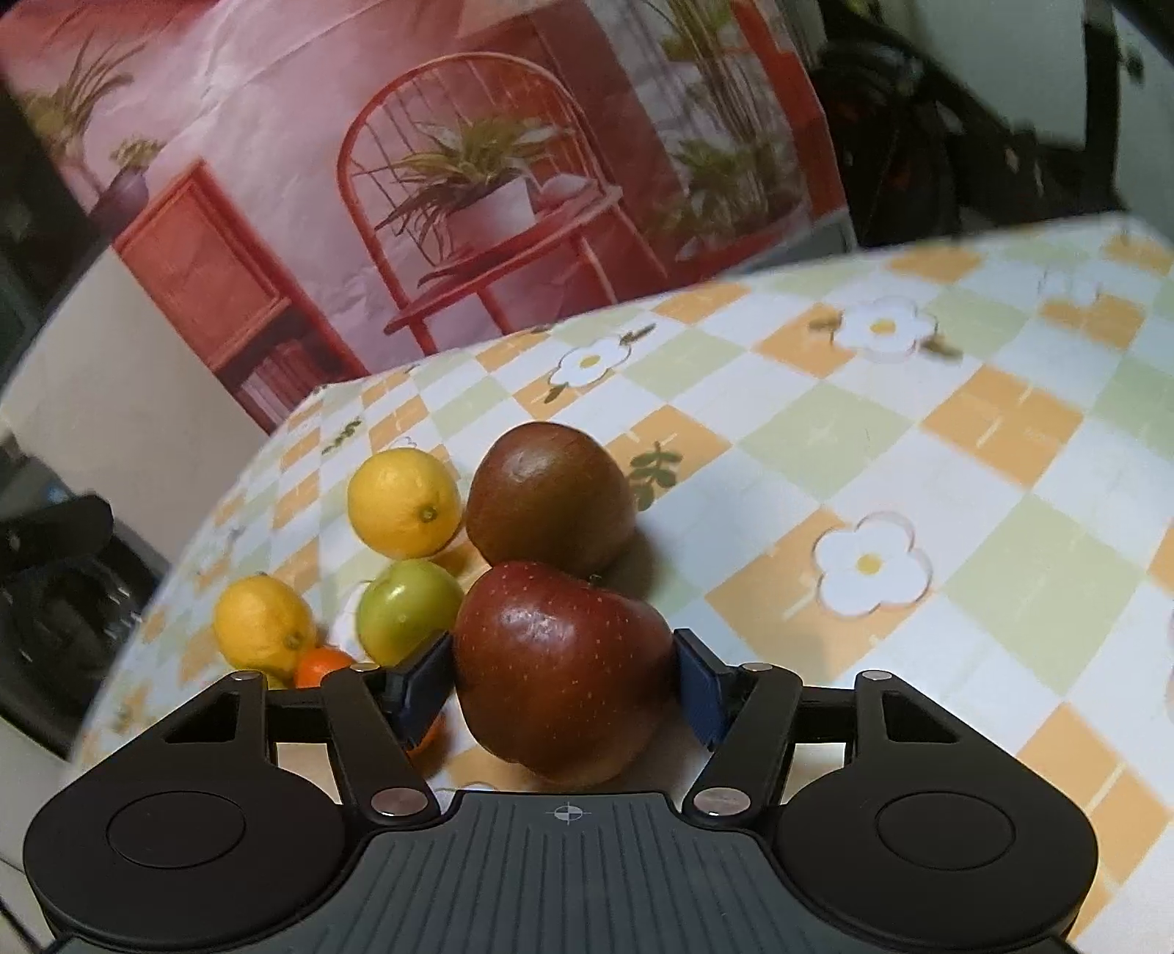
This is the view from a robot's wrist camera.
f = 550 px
Input: Not the length, the width: how wide is the big glossy dark-red apple at 562,668?
A. 27 mm B. 14 mm C. 101 mm D. 53 mm
Output: D
Input: Order the big glossy dark-red apple at 562,668 and the round yellow lemon by distance to the camera: which is closest?
A. the round yellow lemon B. the big glossy dark-red apple
Output: B
Input: Quick one: depth of the duller brownish-red apple at 551,500?
A. 100 mm B. 291 mm C. 58 mm D. 170 mm
Output: D
Input: In this picture, how far from the camera is the small green apple at 408,610?
A. 194 mm B. 104 mm
Output: A
